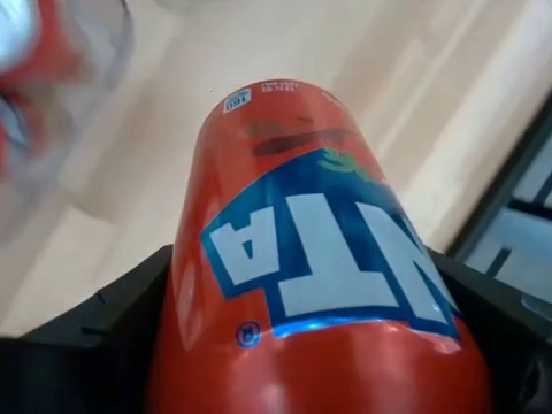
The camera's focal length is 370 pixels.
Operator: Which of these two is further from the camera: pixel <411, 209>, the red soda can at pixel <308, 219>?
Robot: Pixel <411, 209>
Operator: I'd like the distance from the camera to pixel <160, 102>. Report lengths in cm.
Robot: 32.0cm
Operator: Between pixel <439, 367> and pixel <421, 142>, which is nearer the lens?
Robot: Pixel <439, 367>
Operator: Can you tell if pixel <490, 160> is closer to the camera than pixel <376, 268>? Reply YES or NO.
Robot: NO
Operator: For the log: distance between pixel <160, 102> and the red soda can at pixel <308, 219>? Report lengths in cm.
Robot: 28.0cm
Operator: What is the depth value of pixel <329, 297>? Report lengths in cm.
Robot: 6.5cm
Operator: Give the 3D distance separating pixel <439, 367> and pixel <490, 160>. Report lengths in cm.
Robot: 46.2cm
